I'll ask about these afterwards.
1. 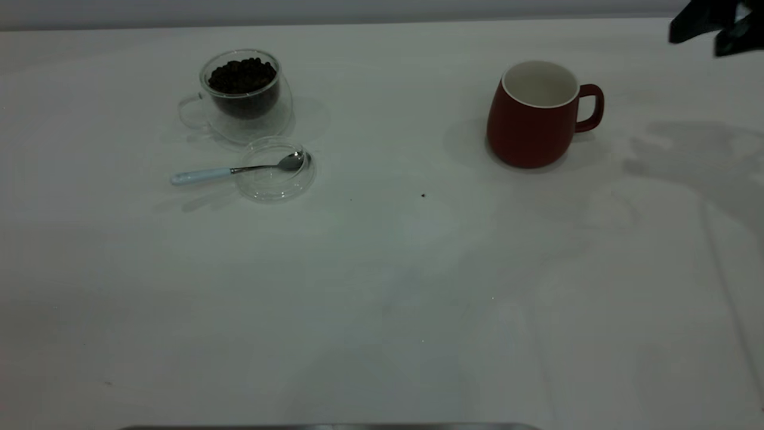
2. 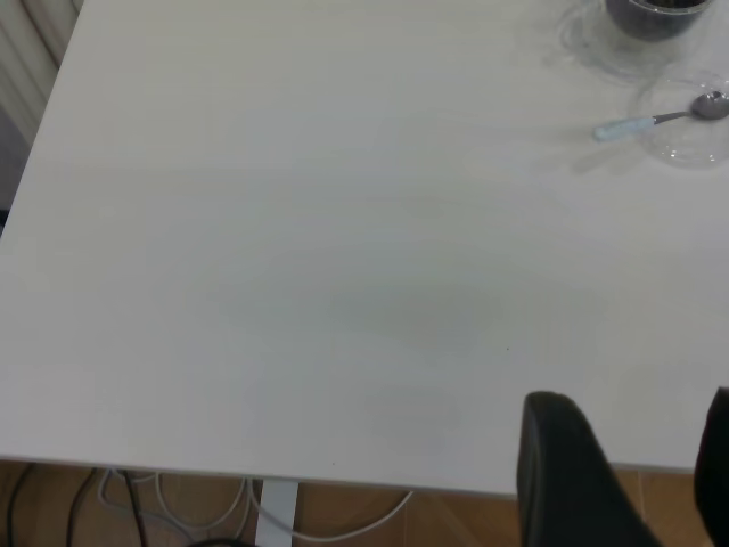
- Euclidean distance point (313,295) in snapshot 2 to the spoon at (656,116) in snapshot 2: 12 in
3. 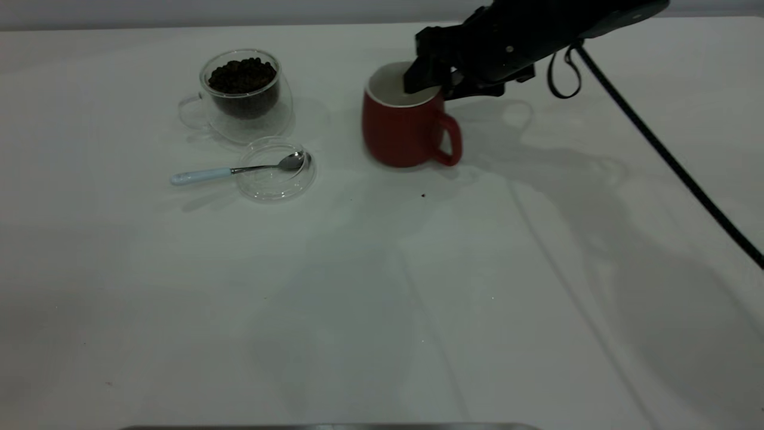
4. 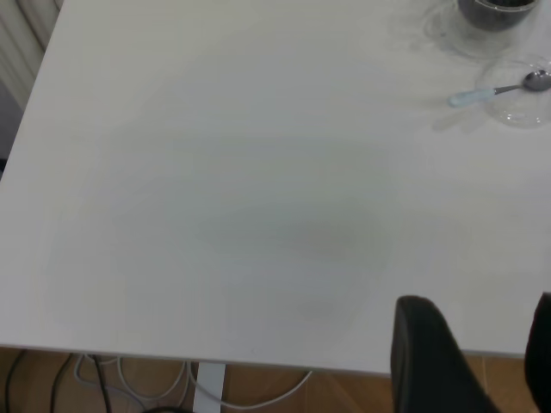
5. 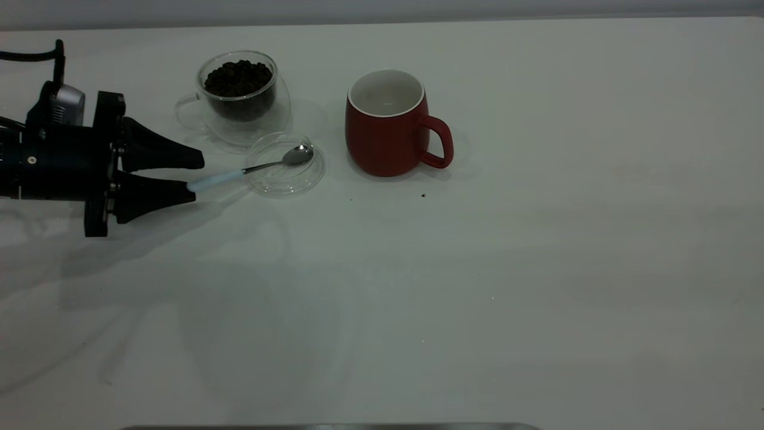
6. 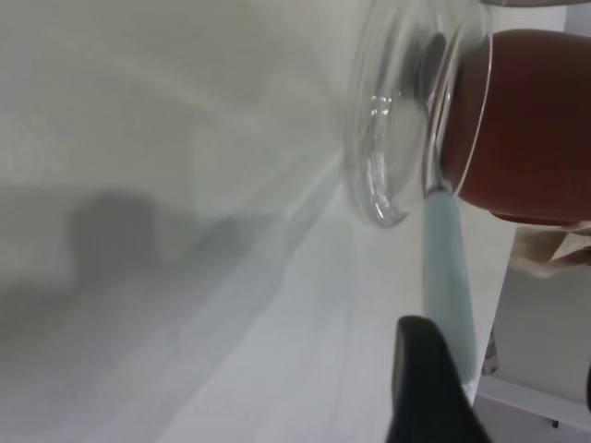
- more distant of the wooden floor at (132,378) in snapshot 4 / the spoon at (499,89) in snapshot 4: the wooden floor
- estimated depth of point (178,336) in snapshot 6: 5 in
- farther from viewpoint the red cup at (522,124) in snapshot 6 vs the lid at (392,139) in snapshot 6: the red cup
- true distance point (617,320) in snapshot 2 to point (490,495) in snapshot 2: 6 in
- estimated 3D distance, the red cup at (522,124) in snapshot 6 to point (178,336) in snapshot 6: 7 in
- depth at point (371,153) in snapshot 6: 8 in
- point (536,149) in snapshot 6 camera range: 10 in
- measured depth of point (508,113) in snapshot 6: 10 in
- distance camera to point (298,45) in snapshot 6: 5 in
